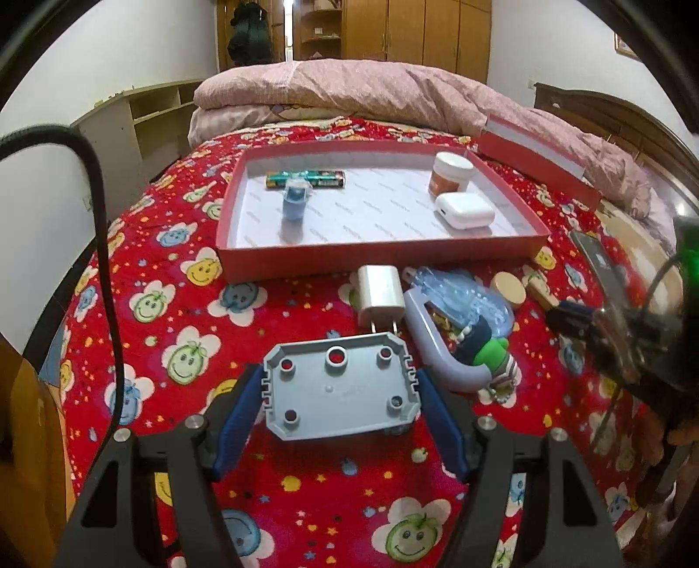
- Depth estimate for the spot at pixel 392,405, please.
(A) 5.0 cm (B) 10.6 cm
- (B)
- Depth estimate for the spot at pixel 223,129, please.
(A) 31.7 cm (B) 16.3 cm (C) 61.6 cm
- (C)
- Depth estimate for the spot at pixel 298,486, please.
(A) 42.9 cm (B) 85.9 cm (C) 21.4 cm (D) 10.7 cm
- (D)
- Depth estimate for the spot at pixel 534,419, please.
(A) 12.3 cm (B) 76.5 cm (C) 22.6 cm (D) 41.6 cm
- (A)
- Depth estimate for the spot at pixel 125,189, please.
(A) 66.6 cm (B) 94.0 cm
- (B)
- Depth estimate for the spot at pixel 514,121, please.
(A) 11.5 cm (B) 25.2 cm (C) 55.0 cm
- (C)
